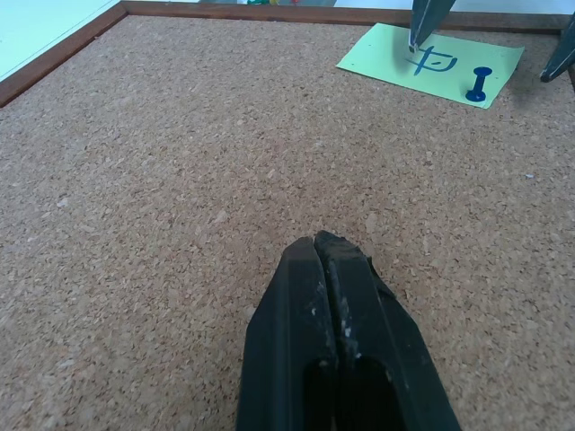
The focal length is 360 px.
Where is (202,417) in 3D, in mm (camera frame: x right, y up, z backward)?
(-20, -46, -81)

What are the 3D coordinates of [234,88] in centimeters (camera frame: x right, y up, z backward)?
(-2.6, 6.2, -16.9)

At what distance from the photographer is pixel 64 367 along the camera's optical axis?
90 mm

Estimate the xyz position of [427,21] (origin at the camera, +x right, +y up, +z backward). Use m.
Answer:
(0.061, 0.086, -0.152)

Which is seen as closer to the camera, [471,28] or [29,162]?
[29,162]

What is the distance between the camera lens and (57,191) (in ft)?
0.44

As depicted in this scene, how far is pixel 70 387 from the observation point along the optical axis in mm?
87

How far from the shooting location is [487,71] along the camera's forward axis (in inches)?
5.64

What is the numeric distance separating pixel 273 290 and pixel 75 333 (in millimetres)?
60

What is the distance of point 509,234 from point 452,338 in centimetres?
4.0

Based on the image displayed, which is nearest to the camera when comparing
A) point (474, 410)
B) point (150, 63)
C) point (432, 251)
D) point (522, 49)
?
point (474, 410)

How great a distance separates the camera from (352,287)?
0.07m

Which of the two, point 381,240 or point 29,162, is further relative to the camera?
point 29,162

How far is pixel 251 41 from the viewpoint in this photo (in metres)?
0.20

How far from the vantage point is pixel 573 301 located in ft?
0.30

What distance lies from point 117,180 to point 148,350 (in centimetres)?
7.1

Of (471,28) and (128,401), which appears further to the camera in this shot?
(471,28)

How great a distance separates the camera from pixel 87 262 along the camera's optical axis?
11.1 cm

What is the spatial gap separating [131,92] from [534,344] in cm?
18.9

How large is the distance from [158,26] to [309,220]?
189 mm

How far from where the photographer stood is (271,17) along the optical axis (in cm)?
21.4

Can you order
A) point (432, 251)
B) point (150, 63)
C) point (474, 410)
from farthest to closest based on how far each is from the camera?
point (150, 63) > point (432, 251) > point (474, 410)

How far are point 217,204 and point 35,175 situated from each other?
3.16 inches
